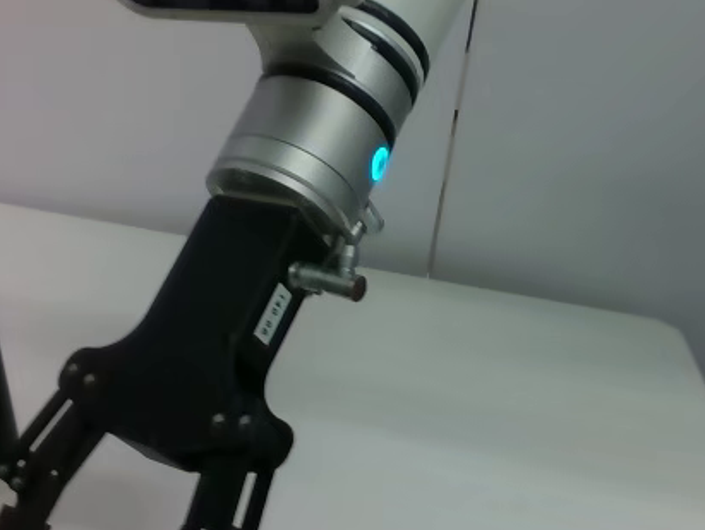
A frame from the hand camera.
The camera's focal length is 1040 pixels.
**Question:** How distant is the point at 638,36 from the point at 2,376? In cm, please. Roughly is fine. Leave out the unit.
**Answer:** 54

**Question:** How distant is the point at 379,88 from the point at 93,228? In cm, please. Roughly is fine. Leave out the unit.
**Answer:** 52

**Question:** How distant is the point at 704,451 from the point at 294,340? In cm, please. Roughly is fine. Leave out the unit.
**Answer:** 26

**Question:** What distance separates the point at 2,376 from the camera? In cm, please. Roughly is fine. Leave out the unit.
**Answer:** 44

